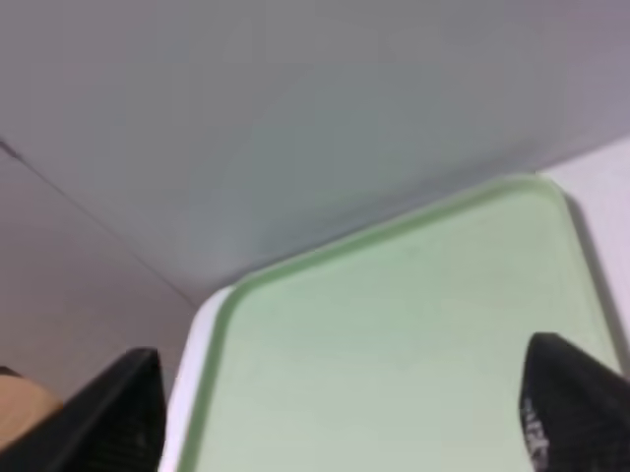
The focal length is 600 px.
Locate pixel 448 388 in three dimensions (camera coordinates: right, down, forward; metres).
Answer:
(0.071, 0.084, 0.322)

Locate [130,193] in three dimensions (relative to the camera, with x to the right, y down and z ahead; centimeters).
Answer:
(-14.3, -3.0, 46.5)

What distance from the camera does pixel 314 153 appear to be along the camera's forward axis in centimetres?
41.0

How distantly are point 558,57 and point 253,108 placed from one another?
18.3 cm

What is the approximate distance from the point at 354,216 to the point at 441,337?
13.3 cm

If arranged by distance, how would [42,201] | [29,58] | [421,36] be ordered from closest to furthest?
[421,36] < [29,58] < [42,201]

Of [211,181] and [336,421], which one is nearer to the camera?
[336,421]

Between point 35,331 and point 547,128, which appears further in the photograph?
point 35,331

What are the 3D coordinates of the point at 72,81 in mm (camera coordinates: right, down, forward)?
(-158, -99, 394)

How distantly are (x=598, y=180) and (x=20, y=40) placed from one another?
0.363 meters

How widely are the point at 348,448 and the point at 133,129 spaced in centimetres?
25.4

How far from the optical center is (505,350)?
317 millimetres

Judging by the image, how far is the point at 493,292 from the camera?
0.346 m

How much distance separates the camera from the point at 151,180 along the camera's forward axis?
452 millimetres

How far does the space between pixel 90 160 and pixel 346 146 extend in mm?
191

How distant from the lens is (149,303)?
0.582 m

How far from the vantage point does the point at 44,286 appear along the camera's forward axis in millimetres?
584

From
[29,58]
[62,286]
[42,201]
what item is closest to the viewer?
[29,58]

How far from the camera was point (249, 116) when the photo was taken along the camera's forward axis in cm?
39.3

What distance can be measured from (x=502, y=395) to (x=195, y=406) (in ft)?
0.704

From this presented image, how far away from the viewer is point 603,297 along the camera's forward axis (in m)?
0.310

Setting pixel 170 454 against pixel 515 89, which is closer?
pixel 515 89

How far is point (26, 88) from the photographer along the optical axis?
0.403m
